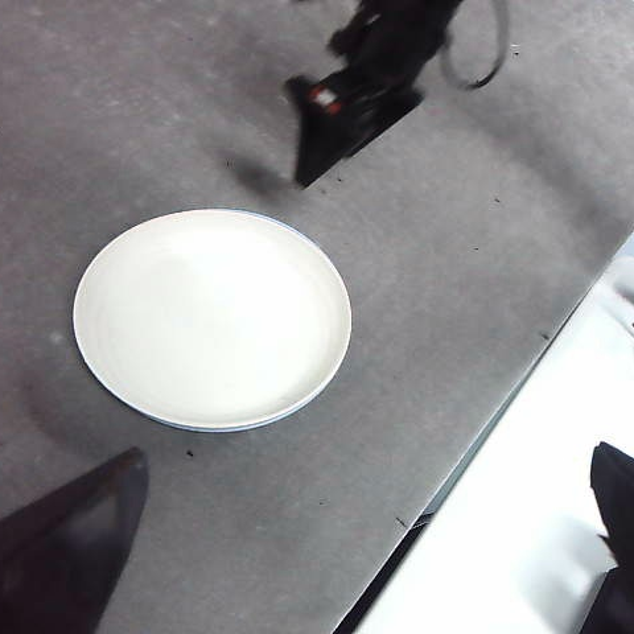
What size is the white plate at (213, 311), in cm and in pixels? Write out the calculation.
Real size ≈ 20.8 cm
Edge pixels: (74, 320), (350, 320)
Size in pixels = 350 - 74 = 276 px
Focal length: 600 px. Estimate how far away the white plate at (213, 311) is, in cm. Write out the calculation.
Distance = focal length × real size / size in pixels = 600 × 20.8 / 276 = 45.2 cm
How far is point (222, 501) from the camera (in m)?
0.414
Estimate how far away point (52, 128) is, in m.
0.548
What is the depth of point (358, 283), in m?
0.530
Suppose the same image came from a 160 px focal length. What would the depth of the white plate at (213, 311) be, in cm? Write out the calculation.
Distance = focal length × real size / size in pixels = 160 × 20.8 / 276 = 12.1 cm
